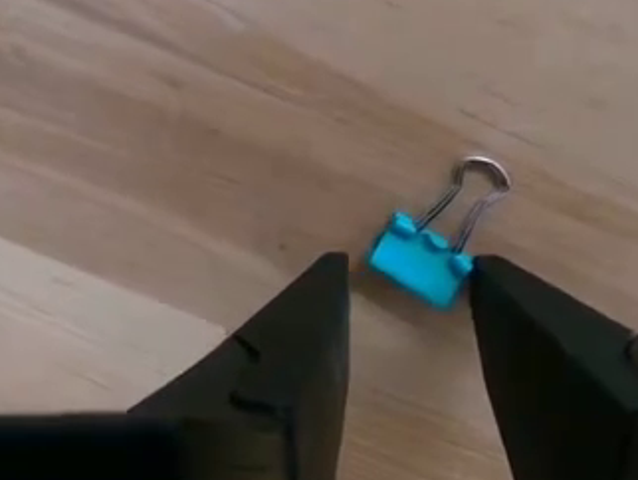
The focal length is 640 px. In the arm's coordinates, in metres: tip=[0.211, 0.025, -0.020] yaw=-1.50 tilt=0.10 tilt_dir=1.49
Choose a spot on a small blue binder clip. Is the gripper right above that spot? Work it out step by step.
Small blue binder clip: at (421, 258)
Going straight down, the gripper lands at: (423, 279)
Offset right in the picture ≈ -0.001 m
Offset up in the picture ≈ 0.007 m
Picture right, in the arm's axes = (cos(yaw), sin(yaw)) = (cos(-1.50), sin(-1.50)) = (0.071, -0.997)
Picture up, in the arm's axes = (-sin(yaw), cos(yaw)) = (0.997, 0.071)
Move = offset right · picture right + offset up · picture up = -0.001 · (0.071, -0.997) + 0.007 · (0.997, 0.071) = (0.007, 0.001) m
New position = tip + move = (0.211, 0.025) + (0.007, 0.001) = (0.218, 0.026) m
Length of the move = √(0.007² + 0.001²) = 0.007 m
Lined up (within 0.02 m)? 0.007 < 0.02, so yes
